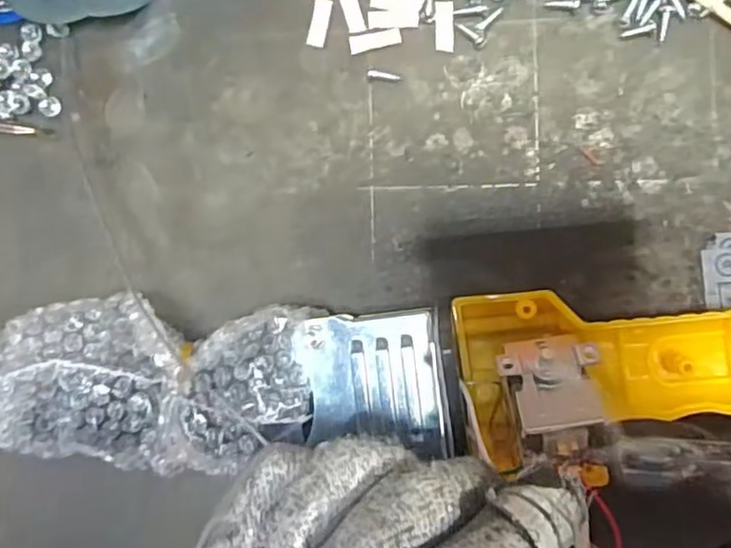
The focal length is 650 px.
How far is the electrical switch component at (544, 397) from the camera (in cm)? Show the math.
Edge pixels: (552, 336), (552, 457)
Physical size ≈ 4.2 cm
Size in pixels = 457 - 336 = 121 px
Distance = focal length × physical size / size in pixels = 650 × 4.2 / 121 = 22.6 cm
